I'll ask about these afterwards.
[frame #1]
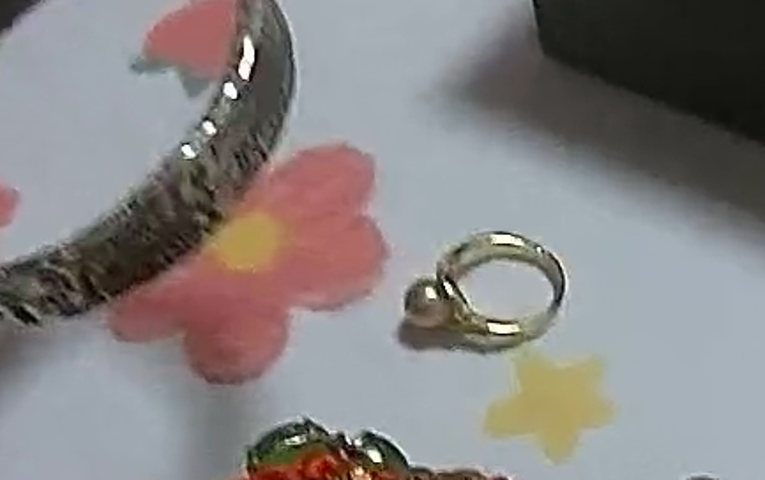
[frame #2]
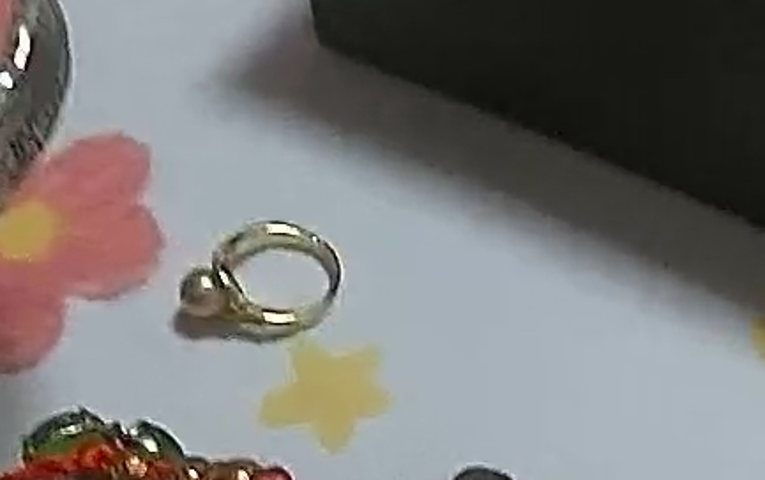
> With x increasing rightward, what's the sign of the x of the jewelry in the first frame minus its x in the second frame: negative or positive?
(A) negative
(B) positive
(B)
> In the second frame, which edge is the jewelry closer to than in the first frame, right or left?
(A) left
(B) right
(A)
